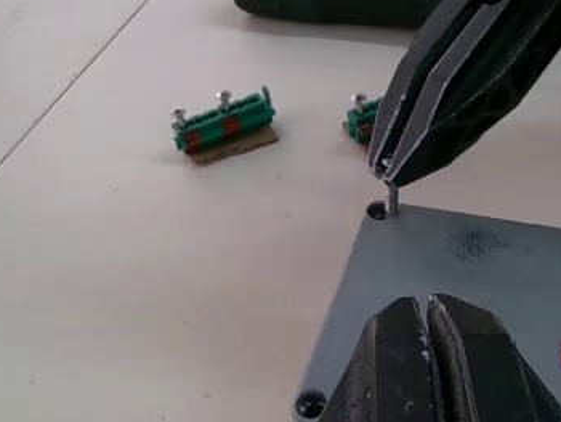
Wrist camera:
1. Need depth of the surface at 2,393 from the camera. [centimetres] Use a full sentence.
Measured from the camera, the surface at 2,393 is 23.3 cm away.
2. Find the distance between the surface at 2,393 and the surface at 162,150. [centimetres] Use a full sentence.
The segment joining the surface at 2,393 and the surface at 162,150 has a length of 13.4 cm.
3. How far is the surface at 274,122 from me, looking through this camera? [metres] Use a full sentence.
The z-distance from the camera to the surface at 274,122 is 0.318 m.
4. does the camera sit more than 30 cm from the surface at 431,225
No.
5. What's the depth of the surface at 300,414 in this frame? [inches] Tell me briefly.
The depth of the surface at 300,414 is 5.6 in.
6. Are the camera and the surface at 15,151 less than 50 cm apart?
Yes.
